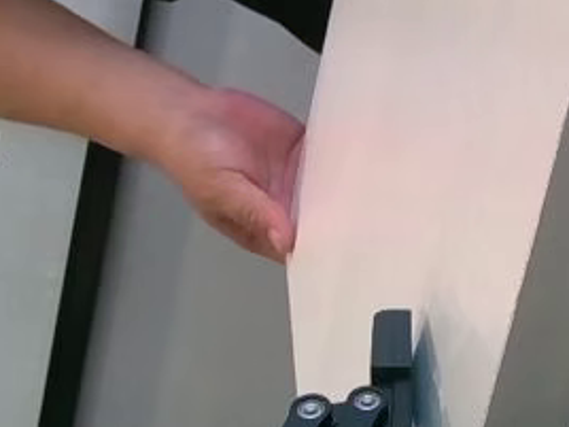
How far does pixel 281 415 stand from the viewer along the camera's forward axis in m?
1.494

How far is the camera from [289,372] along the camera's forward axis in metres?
1.474

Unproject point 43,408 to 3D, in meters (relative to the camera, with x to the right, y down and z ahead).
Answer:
(-0.381, 0.311, 1.454)

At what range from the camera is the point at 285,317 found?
4.745ft

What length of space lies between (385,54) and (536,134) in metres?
0.162

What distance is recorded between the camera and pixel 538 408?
0.438ft

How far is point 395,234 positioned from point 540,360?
93mm

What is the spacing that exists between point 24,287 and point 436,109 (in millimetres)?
1287

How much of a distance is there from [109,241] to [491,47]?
1.269 metres

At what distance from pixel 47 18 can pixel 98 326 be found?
0.924 meters

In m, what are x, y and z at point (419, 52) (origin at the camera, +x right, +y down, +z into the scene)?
(0.038, -0.045, 0.230)

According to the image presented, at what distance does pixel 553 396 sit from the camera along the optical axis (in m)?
0.132

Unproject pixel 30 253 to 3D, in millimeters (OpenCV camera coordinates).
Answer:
(-390, 59, 1387)

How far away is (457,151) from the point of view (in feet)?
0.577

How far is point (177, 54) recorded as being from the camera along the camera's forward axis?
1.314 meters

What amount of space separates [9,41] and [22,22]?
0.051 feet

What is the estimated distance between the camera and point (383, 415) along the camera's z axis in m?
0.159

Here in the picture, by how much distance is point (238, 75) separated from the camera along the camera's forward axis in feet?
4.358
